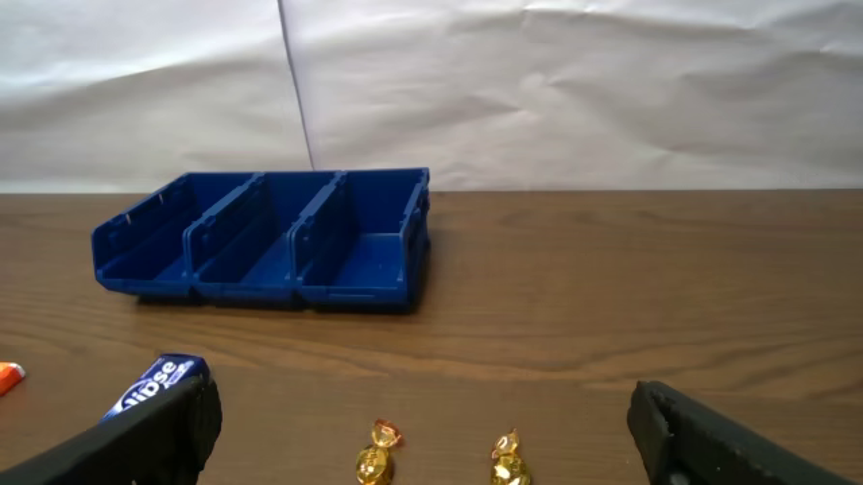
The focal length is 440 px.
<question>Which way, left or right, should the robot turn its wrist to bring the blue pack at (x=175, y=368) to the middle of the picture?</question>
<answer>left</answer>
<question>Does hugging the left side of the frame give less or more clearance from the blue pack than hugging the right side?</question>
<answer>less</answer>
